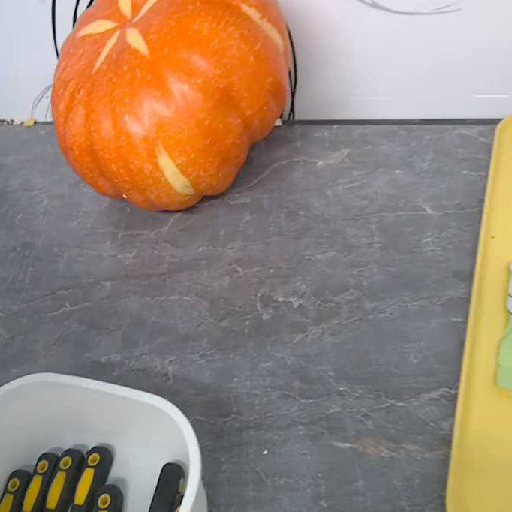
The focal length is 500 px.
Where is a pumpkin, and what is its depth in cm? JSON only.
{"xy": [173, 73], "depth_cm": 39.1}
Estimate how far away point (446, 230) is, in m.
0.401
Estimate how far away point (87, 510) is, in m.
0.320
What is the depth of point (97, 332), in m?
0.428
